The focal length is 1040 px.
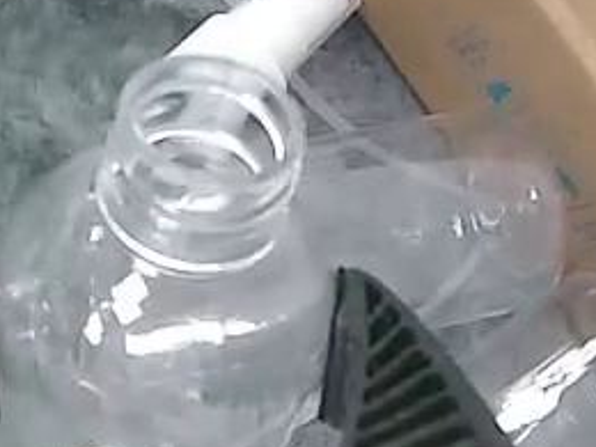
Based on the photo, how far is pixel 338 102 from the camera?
0.23 m

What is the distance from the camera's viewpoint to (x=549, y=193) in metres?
0.21

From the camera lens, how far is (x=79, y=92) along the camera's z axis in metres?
0.21

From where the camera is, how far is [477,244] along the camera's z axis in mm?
211

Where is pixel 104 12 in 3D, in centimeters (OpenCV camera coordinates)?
(-4.0, -4.4, 21.2)

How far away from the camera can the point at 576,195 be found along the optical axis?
0.21m

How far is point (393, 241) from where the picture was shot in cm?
20.4

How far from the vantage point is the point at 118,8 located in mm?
213

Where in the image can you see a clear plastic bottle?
[202, 161]

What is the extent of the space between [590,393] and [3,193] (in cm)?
12.2

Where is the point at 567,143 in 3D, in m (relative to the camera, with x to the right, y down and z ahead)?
(0.050, -0.015, 0.206)

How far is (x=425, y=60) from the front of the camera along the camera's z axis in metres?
0.22
